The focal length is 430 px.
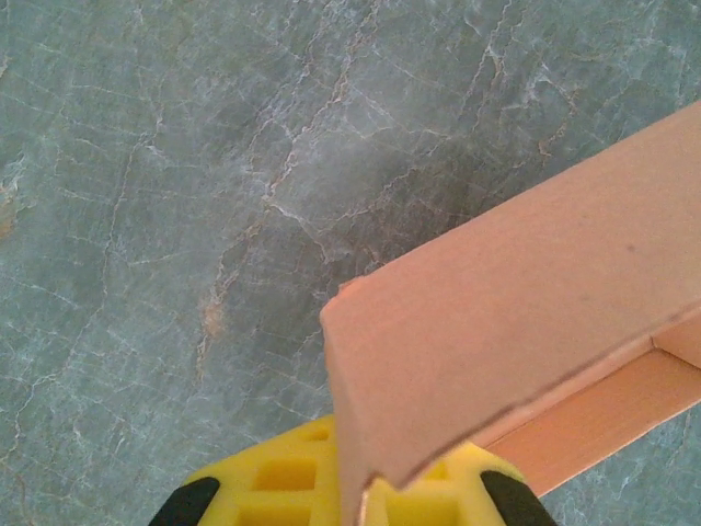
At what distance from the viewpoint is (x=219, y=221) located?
0.206 meters

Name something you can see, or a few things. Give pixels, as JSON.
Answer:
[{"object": "paper box", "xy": [515, 330]}]

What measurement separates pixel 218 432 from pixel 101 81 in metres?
0.173

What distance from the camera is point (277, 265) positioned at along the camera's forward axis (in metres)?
0.211

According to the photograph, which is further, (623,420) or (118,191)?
(118,191)

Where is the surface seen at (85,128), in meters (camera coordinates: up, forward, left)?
(0.061, 0.194, 0.118)

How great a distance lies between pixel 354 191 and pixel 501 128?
8.7 centimetres

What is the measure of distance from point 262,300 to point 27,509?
142 mm

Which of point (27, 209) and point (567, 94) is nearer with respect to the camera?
point (27, 209)

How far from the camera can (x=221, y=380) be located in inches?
8.22

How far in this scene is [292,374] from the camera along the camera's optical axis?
0.703 feet

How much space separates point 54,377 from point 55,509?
62mm

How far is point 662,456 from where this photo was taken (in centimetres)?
25.3

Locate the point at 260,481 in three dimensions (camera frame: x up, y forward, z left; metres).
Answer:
(-0.034, 0.067, 0.013)

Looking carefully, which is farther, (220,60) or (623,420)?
(220,60)

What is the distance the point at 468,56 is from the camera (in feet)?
0.732

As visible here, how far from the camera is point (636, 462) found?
250mm

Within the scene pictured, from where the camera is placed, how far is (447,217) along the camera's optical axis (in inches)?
8.84
